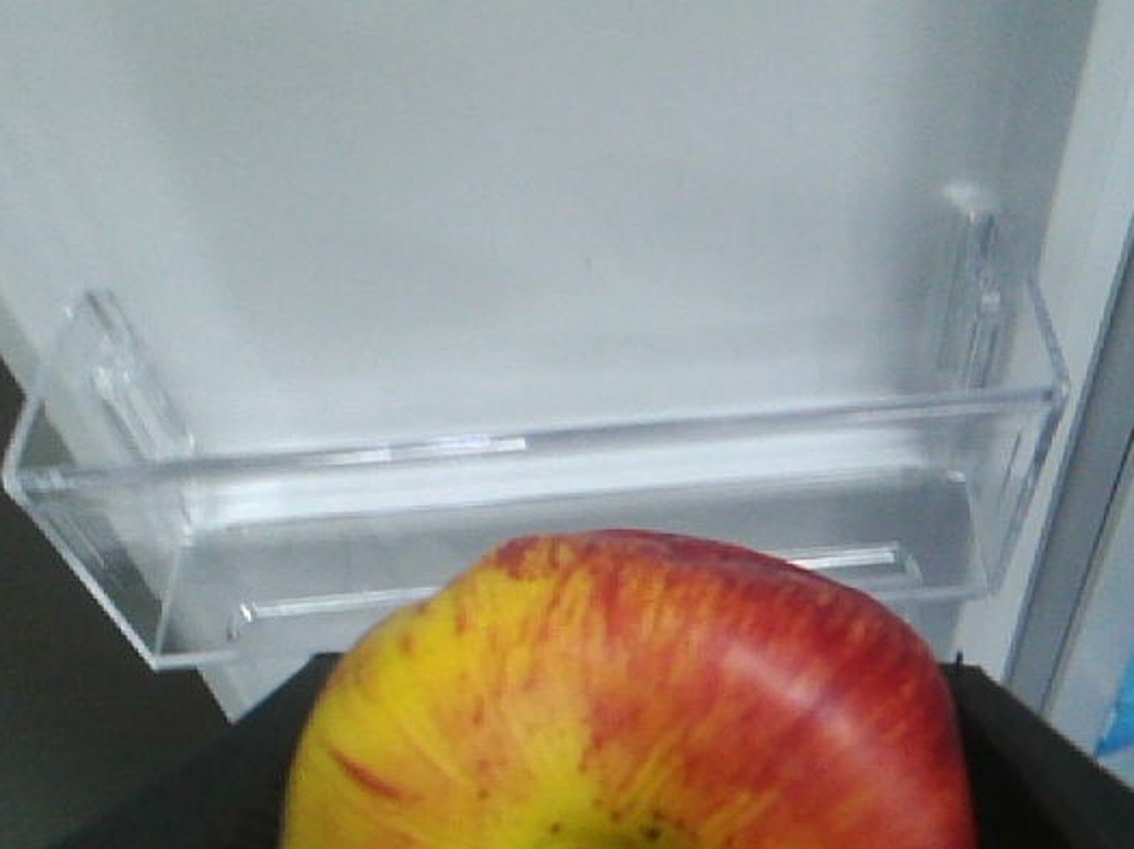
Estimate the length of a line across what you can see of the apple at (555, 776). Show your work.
Physical size ≈ 5.9 cm
Endpoints: (290, 776), (964, 776)
Size in pixels = 964 − 290 = 674 px
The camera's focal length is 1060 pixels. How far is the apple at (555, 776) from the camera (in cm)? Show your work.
Depth = focal length × physical size / size in pixels = 1060 × 5.9 / 674 = 9.3 cm
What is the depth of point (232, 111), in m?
0.272
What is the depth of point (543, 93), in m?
0.269
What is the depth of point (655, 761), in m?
0.085
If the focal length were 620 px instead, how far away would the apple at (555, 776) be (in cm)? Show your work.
Depth = focal length × physical size / size in pixels = 620 × 5.9 / 674 = 5.4 cm
